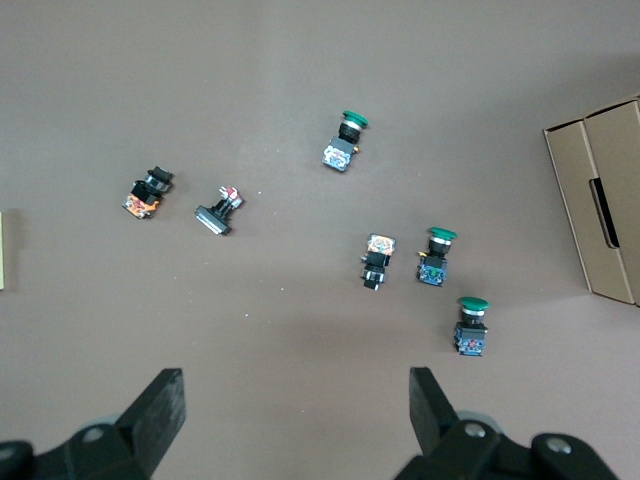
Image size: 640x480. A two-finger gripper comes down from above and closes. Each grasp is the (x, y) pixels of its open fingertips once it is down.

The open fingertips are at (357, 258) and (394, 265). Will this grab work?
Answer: Yes

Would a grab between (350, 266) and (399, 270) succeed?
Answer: Yes

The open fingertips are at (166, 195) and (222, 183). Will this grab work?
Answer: No

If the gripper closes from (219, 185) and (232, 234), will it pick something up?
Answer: Yes

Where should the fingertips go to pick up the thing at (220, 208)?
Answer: [[193, 215], [249, 200]]

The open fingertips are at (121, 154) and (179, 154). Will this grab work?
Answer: No

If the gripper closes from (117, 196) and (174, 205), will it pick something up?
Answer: Yes

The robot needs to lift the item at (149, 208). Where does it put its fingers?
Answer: [[136, 176], [170, 205]]

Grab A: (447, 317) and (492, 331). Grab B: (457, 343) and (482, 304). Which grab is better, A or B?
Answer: A

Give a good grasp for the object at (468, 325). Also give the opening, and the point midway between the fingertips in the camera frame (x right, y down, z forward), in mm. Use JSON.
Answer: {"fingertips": [[449, 322], [489, 328]], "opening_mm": 58, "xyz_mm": [210, 120, 551]}

